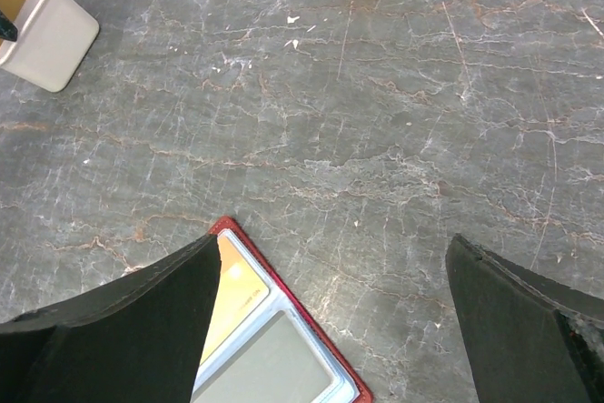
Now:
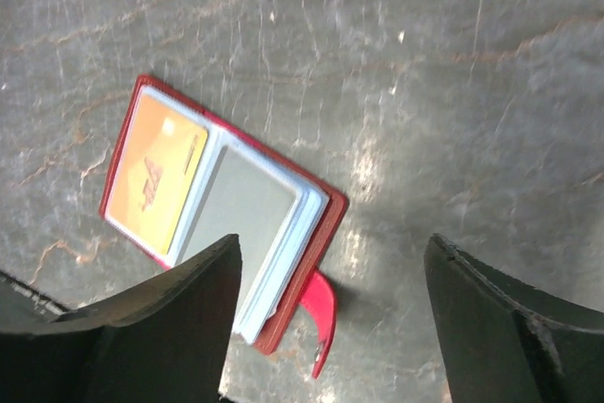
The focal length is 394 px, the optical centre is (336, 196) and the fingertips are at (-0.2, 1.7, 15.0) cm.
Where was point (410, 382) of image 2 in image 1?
out of view
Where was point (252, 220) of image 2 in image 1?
[283, 388]
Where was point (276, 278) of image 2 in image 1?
out of view
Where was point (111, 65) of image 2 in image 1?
[198, 192]
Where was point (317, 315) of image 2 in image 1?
out of view
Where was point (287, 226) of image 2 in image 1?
out of view
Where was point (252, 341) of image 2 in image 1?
out of view
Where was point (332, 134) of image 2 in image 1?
[377, 338]
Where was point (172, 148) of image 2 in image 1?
[231, 290]
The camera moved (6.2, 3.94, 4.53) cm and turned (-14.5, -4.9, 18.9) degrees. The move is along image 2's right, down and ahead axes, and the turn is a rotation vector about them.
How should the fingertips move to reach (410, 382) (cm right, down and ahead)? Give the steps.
Same point in image 1: out of view, so can't triangulate
Estimated depth: about 18.7 cm
Right of the camera = (x - centre x) * depth / focal length = (410 - 336) * 18.7 / 394 = 3.5 cm
Down from the camera = (y - centre y) * depth / focal length = (382 - 196) * 18.7 / 394 = 8.8 cm
Offset = (right, down, depth) - fingertips = (3.5, 8.8, 18.7) - (-0.2, 1.7, 15.0) = (3.7, 7.1, 3.7) cm
Would the fingertips close on that exact spot? no
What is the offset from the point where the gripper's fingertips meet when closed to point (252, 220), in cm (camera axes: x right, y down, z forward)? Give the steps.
Same point in image 1: (283, 388)
Lens distortion: small
Corrected for the turn = (283, 388) rotated by (14.5, 4.9, -18.9) degrees = (363, 278)
Shift in x = 363 - 252 = 111 px
Pixels from centre = 363 - 336 = 27 px
Depth = (focal length * move right - pixels from centre * move ahead) / shift = (394 * 6.2 - 27 * 4.53) / 111 = (2442.8 - 122.31) / 111 = 2320.49 / 111 = 20.9 cm
Right of the camera = (x - centre x) * depth / focal length = (252 - 336) * 20.9 / 394 = -4.5 cm
Down from the camera = (y - centre y) * depth / focal length = (220 - 196) * 20.9 / 394 = 1.3 cm
Offset = (right, down, depth) - fingertips = (-4.5, 1.3, 20.9) - (-0.2, 1.7, 15.0) = (-4.3, -0.4, 5.9) cm
Would the fingertips close on that exact spot? no
